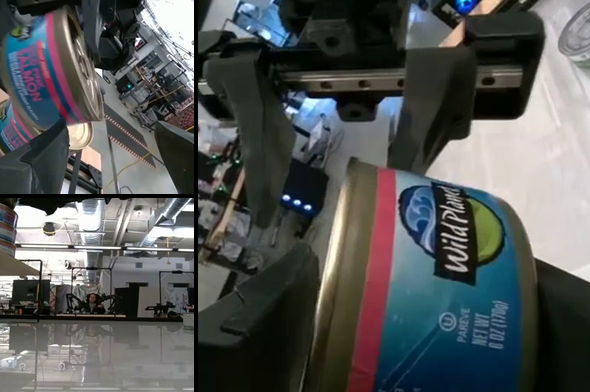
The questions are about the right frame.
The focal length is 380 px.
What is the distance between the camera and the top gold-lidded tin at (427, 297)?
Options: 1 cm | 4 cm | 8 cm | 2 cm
8 cm
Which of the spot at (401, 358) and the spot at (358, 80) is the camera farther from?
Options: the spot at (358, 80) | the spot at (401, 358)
the spot at (358, 80)
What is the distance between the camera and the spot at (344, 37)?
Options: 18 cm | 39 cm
18 cm
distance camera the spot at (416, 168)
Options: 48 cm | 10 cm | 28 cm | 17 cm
17 cm
